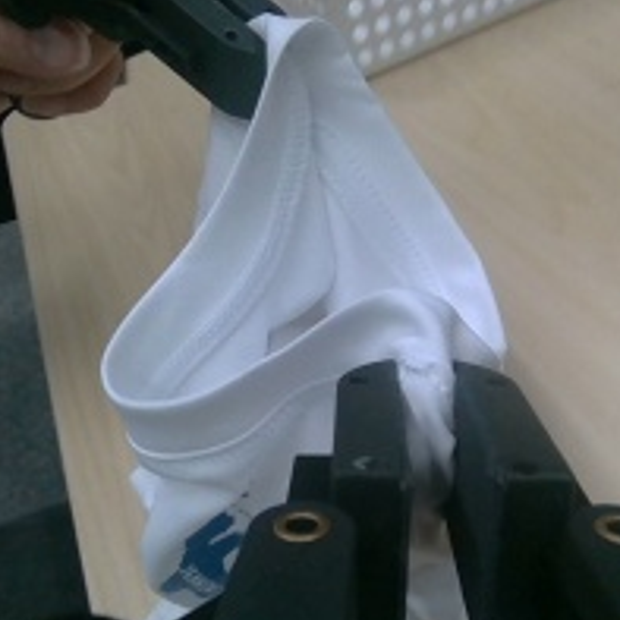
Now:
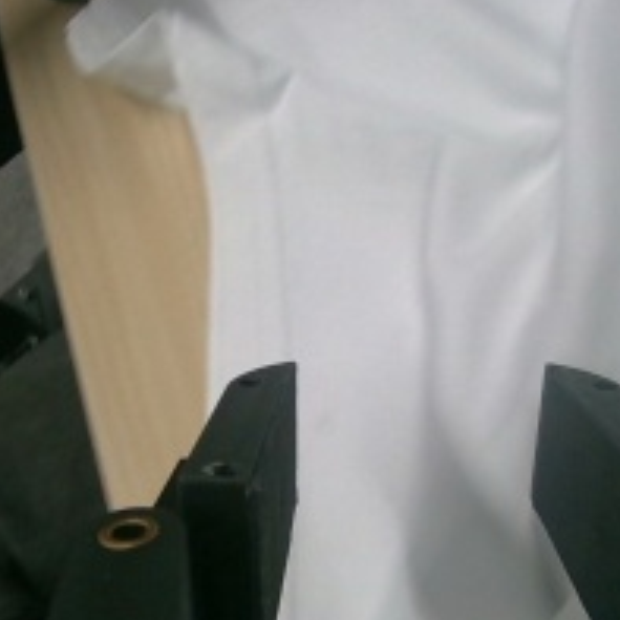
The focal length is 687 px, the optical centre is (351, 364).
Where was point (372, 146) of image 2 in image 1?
hidden
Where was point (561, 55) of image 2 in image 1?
hidden
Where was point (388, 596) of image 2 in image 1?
out of view
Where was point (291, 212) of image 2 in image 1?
hidden
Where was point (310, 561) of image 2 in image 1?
out of view
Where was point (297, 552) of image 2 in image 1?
out of view
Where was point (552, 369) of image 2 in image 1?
on the gripper
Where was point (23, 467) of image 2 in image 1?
out of view
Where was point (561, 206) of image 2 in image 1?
out of view
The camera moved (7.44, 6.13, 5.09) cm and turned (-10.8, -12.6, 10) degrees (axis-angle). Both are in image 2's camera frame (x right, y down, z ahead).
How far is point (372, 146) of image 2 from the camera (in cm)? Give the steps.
Same point in image 1: hidden, so can't triangulate
Depth by eye ≈ 18.1 cm
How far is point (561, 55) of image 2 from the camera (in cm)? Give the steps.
Same point in image 1: hidden, so can't triangulate
Depth by eye ≈ 16.1 cm
